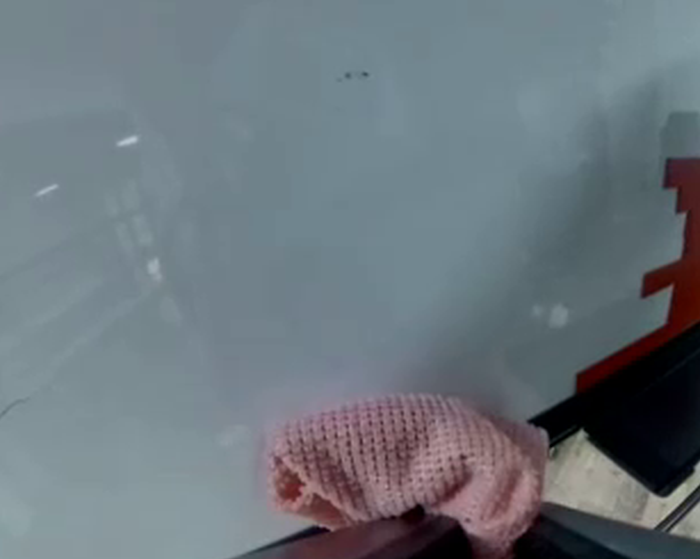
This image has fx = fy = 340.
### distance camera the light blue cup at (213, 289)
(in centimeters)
Light blue cup not found

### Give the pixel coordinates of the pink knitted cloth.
(409, 459)

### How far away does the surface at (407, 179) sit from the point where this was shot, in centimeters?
7.4 centimetres

